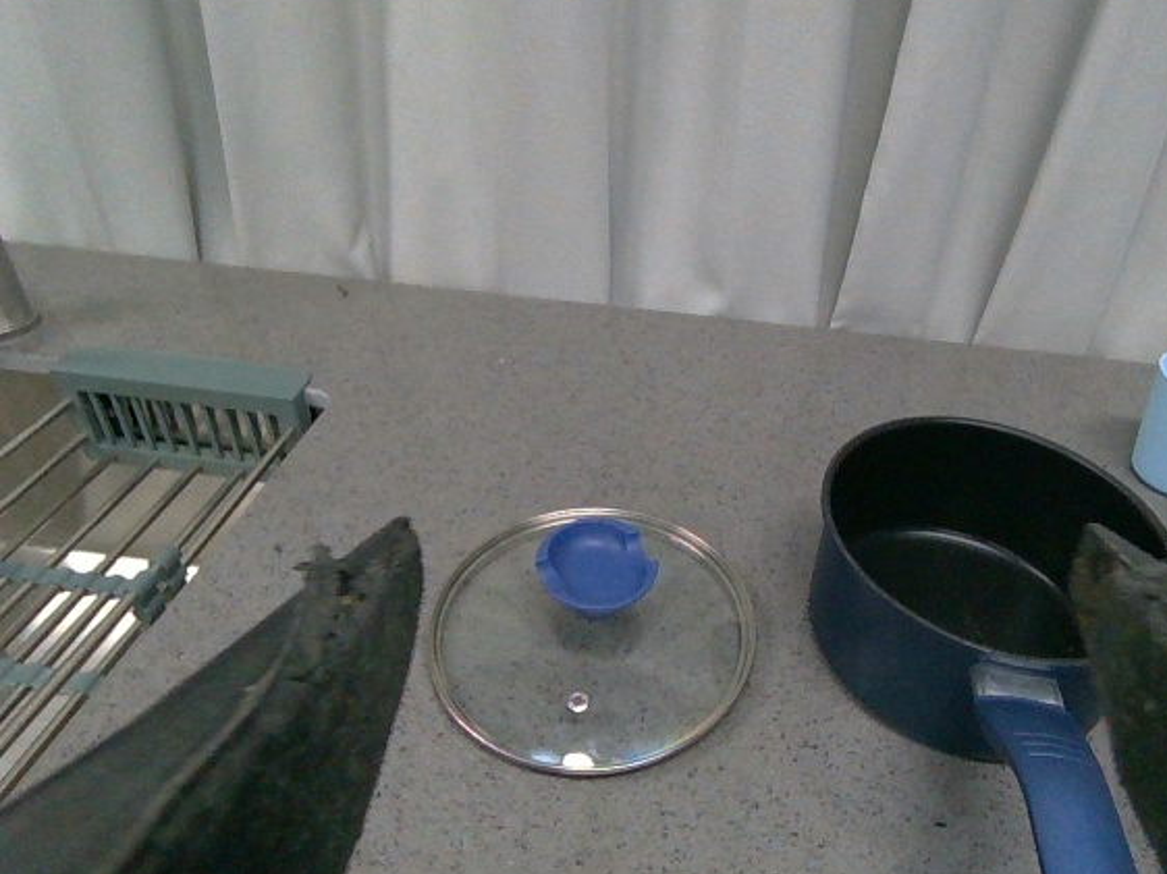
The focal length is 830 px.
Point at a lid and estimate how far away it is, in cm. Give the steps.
Position in the image: (570, 684)
Edges: (430, 642), (754, 642)
Apparent span = 754 − 430 = 324 px
Physical span ≈ 16.6 cm
Distance = focal length × physical span ÷ apparent span = 830 × 16.6 ÷ 324 = 42.5 cm
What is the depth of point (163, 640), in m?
0.419
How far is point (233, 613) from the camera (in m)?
0.436
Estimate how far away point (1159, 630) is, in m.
0.082
